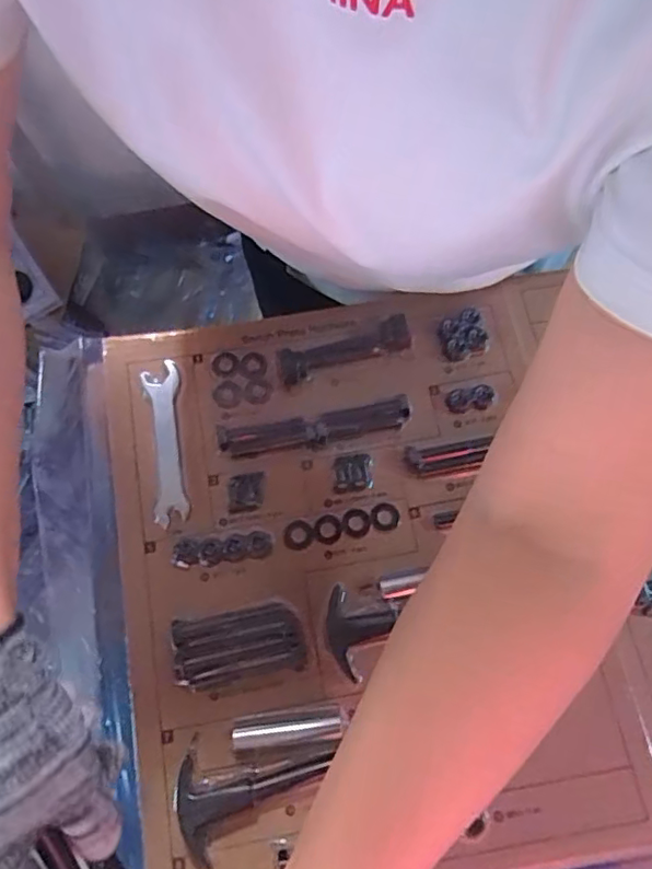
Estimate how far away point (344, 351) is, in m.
0.45
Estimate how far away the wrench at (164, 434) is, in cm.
43.8
